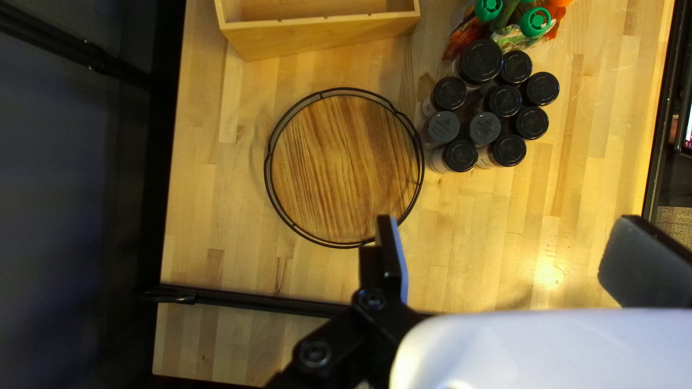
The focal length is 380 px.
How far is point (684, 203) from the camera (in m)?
0.60
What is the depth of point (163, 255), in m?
0.62
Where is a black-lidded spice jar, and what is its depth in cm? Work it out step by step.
Pixel: (455, 156)
Endpoints: (452, 142), (454, 171)
Size in pixels = sqrt((454 - 452)^2 + (171 - 142)^2) = 29 px
True size ≈ 3.9 cm
Distance = focal length * true size / size in pixels = 380 * 3.9 / 29 = 51.1 cm
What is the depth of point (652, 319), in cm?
7.8
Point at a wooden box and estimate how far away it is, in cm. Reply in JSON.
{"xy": [270, 27], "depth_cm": 48.8}
